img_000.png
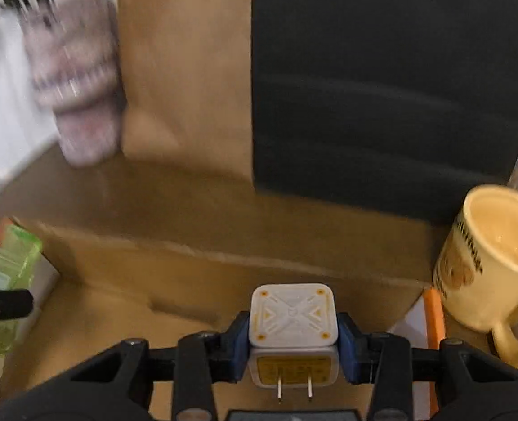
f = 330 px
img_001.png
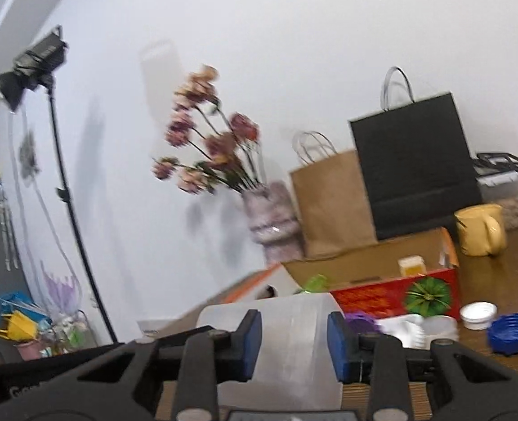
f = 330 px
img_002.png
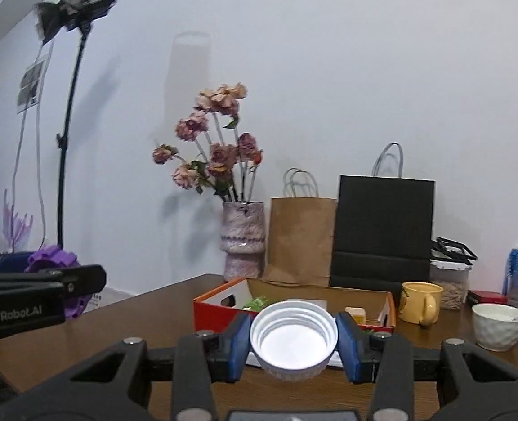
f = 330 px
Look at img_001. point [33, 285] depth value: 223.8 centimetres.
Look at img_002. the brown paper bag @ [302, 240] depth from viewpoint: 93.6 centimetres.
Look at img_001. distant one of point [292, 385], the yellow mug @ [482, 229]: The yellow mug @ [482, 229].
